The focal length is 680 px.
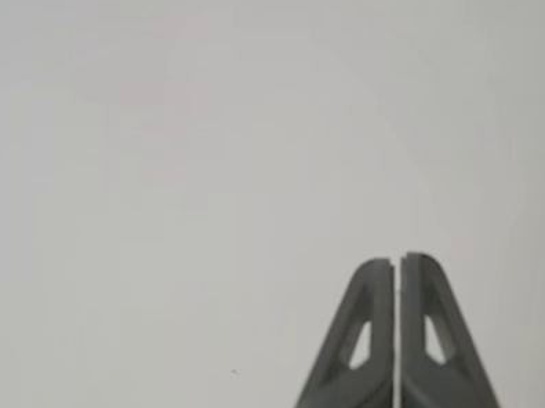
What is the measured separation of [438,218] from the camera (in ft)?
1.96

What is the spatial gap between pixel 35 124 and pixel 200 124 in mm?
136

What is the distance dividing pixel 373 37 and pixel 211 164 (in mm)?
175

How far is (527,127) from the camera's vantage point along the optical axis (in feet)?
1.81

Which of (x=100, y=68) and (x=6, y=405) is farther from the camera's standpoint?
(x=6, y=405)

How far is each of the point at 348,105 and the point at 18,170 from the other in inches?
11.27

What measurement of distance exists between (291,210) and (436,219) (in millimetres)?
129

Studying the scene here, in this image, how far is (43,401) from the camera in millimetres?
738

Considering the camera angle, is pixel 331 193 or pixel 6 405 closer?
pixel 331 193

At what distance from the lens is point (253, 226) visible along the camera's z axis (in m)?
0.62

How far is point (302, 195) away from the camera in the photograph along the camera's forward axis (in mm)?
602

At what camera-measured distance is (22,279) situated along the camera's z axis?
0.67m

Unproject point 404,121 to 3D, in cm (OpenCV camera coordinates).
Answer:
(11.0, -6.8, 56.0)

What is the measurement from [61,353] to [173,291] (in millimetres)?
134

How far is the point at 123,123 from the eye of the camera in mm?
590

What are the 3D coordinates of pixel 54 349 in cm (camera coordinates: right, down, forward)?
(-20.5, 13.8, 70.7)

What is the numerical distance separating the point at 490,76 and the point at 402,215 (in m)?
0.15

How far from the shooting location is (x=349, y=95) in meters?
0.55

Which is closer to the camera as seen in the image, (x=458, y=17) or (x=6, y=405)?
(x=458, y=17)

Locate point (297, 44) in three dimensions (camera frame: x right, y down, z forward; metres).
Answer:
(0.020, -0.126, 0.539)

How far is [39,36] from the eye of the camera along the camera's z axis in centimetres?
56.1
